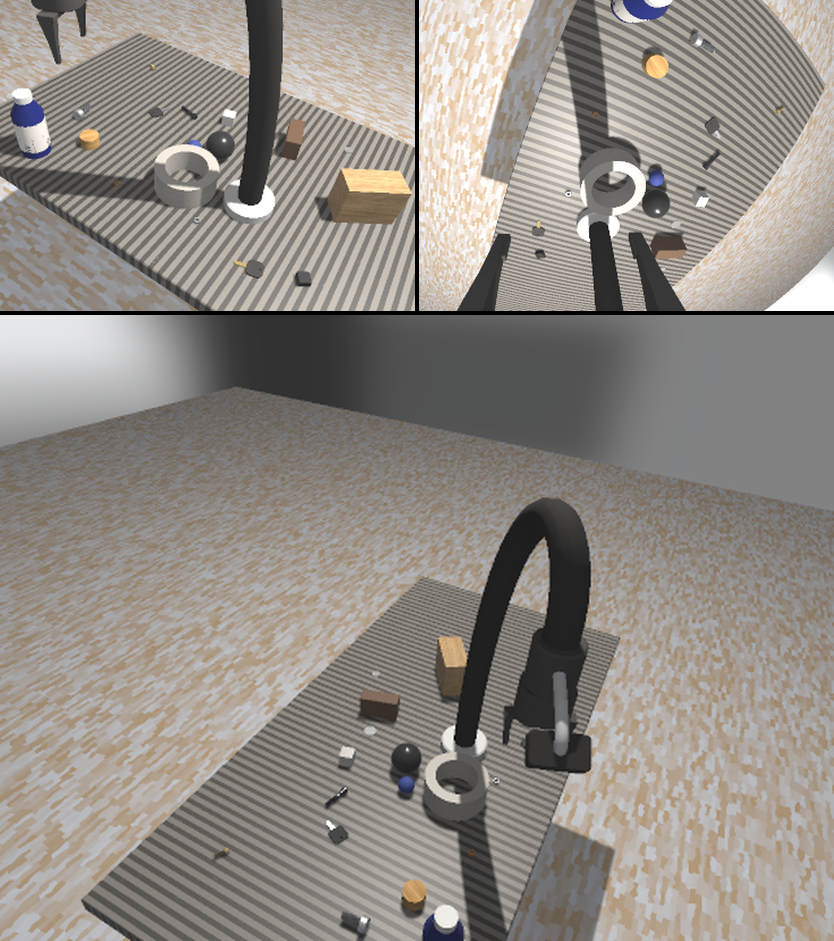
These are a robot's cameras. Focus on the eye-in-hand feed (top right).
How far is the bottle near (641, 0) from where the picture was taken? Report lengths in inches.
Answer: The bottle near (641, 0) sits about 8.9 inches away.
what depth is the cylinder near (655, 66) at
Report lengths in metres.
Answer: 0.349 metres.
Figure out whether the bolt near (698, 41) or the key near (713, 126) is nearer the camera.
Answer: The bolt sits closer.
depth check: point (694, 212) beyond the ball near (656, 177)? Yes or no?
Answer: Yes
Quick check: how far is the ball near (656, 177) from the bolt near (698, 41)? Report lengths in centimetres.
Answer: roughly 24.5 centimetres
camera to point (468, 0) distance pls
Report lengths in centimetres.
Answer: Looks like 75.8 centimetres.
